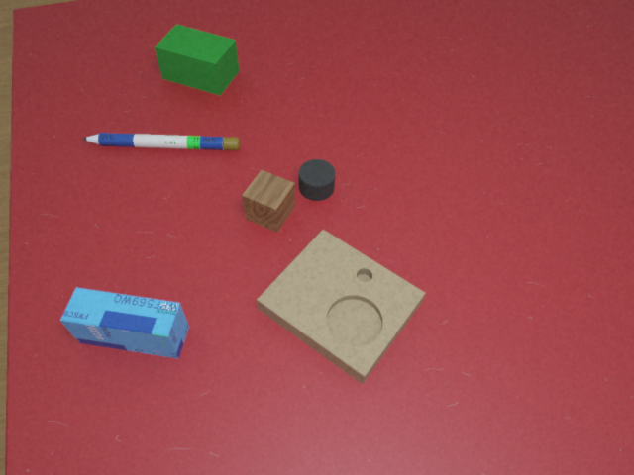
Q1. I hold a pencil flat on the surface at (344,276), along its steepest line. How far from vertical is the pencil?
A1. 90 deg

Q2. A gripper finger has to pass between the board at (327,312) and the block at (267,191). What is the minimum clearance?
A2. 29 mm

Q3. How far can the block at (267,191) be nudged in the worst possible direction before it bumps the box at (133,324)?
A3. 91 mm

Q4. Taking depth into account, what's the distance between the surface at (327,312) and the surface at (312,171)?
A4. 115 mm

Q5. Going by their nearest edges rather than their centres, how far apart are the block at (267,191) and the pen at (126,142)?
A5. 48 mm

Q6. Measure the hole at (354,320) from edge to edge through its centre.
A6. 35 mm

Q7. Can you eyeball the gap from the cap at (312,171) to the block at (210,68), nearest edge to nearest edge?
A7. 121 mm

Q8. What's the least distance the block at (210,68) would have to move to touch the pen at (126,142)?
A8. 59 mm

